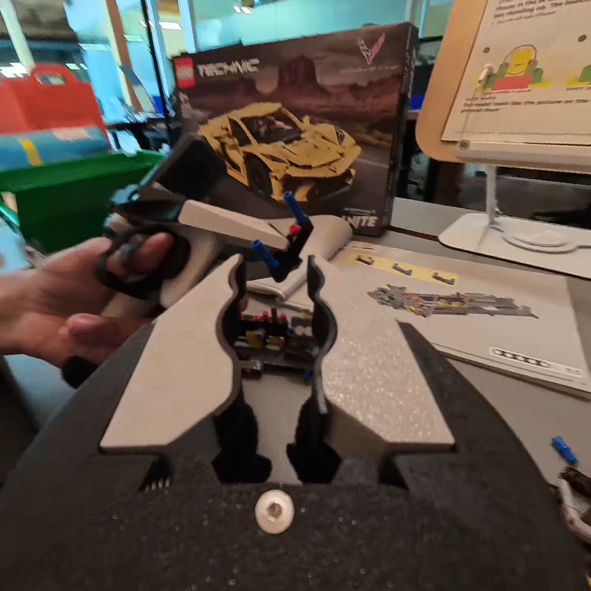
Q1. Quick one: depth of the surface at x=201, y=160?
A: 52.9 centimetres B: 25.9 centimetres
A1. B: 25.9 centimetres

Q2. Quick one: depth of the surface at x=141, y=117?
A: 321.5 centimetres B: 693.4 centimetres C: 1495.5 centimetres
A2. A: 321.5 centimetres

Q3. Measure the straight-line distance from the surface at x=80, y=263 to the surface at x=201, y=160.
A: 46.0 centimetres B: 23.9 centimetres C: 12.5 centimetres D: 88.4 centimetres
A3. C: 12.5 centimetres

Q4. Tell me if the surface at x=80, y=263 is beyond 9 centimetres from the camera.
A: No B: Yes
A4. B: Yes

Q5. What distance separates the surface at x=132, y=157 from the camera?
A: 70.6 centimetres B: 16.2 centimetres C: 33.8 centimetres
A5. A: 70.6 centimetres

